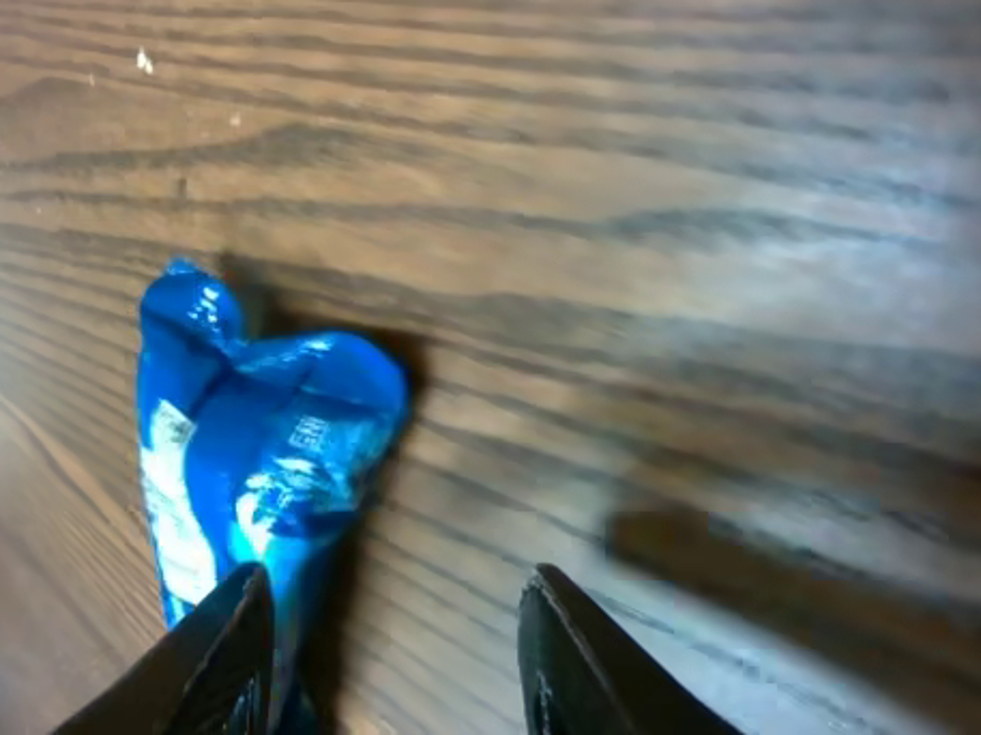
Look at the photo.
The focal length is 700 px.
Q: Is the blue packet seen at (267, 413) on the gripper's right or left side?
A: left
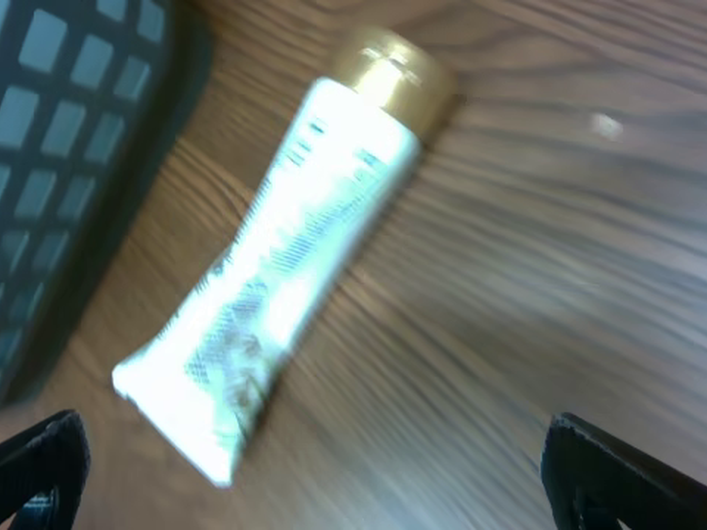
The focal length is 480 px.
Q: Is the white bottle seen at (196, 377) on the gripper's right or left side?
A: left
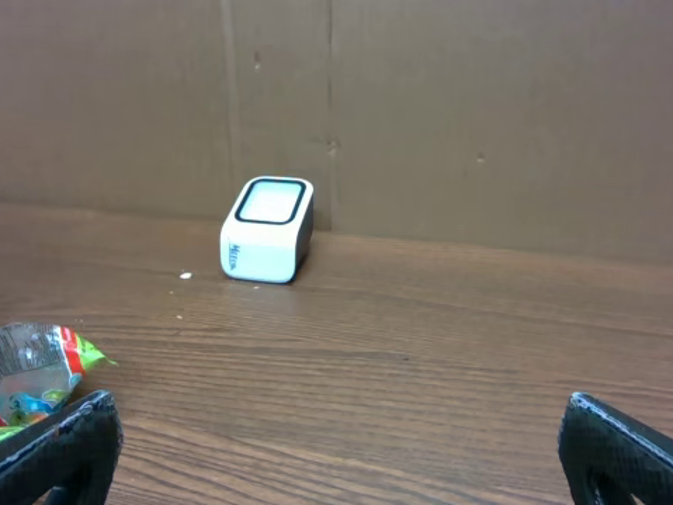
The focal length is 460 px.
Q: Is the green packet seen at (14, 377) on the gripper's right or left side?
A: left
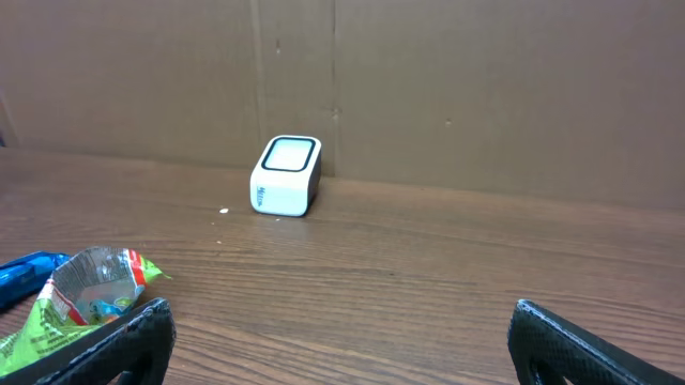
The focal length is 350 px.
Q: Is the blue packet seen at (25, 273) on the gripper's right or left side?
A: left
